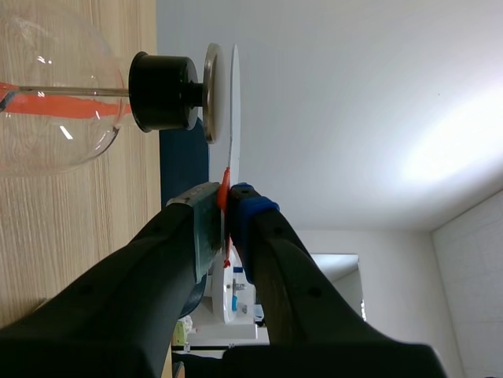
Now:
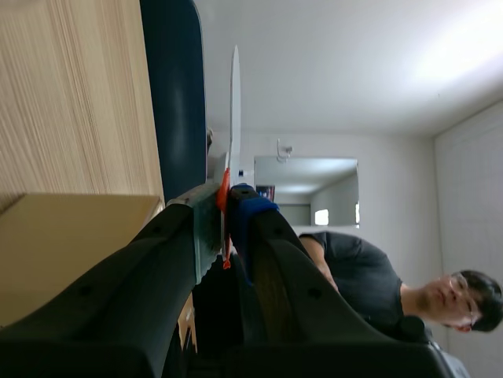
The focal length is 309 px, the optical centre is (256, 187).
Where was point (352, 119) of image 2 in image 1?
[349, 215]
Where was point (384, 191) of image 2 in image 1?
[389, 288]
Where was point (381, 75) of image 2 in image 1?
[373, 175]
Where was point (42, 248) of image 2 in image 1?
hidden
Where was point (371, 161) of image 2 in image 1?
[372, 257]
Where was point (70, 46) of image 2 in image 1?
[101, 167]
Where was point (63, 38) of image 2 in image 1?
[97, 162]
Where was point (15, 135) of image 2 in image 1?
[47, 245]
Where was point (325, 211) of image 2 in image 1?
hidden
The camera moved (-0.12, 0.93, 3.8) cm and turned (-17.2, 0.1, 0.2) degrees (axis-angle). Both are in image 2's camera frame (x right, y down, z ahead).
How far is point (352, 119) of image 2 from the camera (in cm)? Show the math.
Match in image 1: (349, 215)
Lens distortion: small
Corrected for the turn = (349, 215) rotated by (17.2, -0.1, -0.2) degrees = (350, 121)
Parallax in x = 350 - 352 = -2 px, too small to triangulate
Estimated depth ~ 233.1 cm
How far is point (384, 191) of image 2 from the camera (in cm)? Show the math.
Match in image 1: (389, 288)
Lens distortion: small
Corrected for the turn = (389, 288) rotated by (17.2, -0.1, -0.2) degrees = (382, 191)
Parallax in x = 382 - 384 = -2 px, too small to triangulate
Estimated depth ~ 254.2 cm
